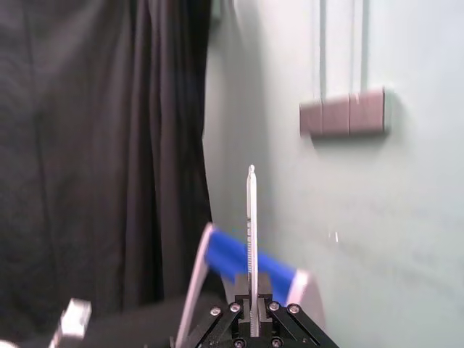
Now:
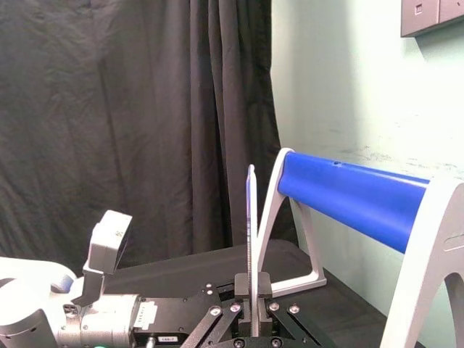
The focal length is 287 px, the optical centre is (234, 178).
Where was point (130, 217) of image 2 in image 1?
[91, 306]
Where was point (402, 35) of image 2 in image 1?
[300, 131]
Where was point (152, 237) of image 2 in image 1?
[78, 290]
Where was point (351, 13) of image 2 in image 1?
[267, 105]
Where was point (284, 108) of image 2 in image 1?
[214, 166]
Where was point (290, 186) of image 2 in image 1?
[213, 258]
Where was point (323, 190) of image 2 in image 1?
[237, 267]
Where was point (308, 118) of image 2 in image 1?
[234, 179]
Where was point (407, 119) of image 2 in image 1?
[306, 194]
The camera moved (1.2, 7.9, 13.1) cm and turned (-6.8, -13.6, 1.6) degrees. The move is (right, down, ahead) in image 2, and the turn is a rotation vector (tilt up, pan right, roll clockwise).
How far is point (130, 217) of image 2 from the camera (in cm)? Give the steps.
In image 1: (91, 306)
Lens distortion: small
Without the rotation = (91, 306) rotated by (6.8, 13.6, -1.6) degrees = (175, 261)
Parallax in x = 175 - 130 = 45 px
Pixels from centre = 175 - 234 = -59 px
Depth = (focal length * move right - pixels from centre * move ahead) / parallax = (287 * 1.2 - (-59) * 13.1) / 45 = (344.4 - (-772.9)) / 45 = 1117.3 / 45 = 24.8 cm
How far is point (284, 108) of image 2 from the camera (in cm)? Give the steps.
In image 1: (214, 166)
Lens distortion: small
Without the rotation = (214, 166) rotated by (6.8, 13.6, -1.6) degrees = (282, 131)
Parallax in y = 131 - 108 = 23 px
Pixels from centre = 131 - 178 = -47 px
Depth = (focal length * move down - pixels from centre * move ahead) / parallax = (287 * 7.9 - (-47) * 13.1) / 23 = (2267.3 - (-615.7)) / 23 = 2883 / 23 = 125.3 cm
